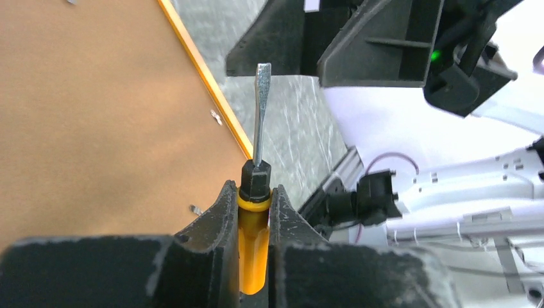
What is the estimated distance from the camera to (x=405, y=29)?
16.2cm

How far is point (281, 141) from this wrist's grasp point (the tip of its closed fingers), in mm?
377

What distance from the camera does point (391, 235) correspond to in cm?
81.8

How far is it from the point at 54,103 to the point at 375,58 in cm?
26.5

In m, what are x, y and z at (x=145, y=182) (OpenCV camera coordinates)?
(-0.131, 0.028, 0.287)

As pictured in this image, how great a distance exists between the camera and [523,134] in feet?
1.98

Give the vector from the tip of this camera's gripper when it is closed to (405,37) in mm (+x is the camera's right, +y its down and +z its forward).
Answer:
(87, -88, 15)

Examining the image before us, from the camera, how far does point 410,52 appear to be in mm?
164

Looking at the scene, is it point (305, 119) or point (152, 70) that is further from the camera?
point (305, 119)

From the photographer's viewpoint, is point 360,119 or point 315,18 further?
point 360,119

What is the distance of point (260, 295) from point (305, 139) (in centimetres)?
32.7

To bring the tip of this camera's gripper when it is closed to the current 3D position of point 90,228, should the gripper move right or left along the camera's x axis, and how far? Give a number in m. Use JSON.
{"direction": "left", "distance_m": 0.150}

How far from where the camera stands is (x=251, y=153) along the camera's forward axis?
16.42 inches

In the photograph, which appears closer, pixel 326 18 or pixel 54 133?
pixel 326 18

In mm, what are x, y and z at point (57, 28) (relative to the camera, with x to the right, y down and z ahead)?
(-204, -121, 261)

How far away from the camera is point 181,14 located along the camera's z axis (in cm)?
40.8

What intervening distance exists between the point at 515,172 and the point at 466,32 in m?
0.26

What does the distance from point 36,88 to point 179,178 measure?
15.3 cm

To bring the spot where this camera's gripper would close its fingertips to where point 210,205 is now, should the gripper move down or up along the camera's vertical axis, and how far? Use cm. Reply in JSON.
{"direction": "down", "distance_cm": 4.4}

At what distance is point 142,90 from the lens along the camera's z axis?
0.31 m

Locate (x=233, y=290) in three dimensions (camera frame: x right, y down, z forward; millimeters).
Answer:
(-12, 44, 90)

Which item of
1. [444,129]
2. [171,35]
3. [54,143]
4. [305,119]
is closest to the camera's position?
[54,143]

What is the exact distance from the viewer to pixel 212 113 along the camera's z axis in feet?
1.27

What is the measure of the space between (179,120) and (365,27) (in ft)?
0.86

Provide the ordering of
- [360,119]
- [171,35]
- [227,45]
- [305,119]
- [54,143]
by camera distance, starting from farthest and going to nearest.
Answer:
[360,119] → [305,119] → [227,45] → [171,35] → [54,143]

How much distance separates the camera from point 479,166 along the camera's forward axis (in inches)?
16.08

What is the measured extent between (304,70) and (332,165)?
1.515 ft
